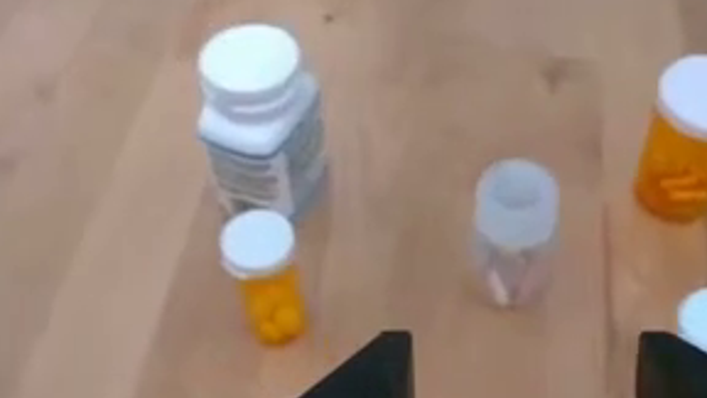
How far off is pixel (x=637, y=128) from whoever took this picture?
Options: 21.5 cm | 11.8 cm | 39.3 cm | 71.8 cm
39.3 cm
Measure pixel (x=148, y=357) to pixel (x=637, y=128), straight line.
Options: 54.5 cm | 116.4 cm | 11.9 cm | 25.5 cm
25.5 cm
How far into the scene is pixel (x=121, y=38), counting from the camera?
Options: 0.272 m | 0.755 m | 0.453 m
0.453 m
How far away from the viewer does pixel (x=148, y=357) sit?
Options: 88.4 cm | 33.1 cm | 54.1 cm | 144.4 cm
33.1 cm
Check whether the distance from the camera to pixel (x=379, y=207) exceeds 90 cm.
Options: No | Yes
No
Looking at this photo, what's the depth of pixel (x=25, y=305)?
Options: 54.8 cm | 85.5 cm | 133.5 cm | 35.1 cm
35.1 cm
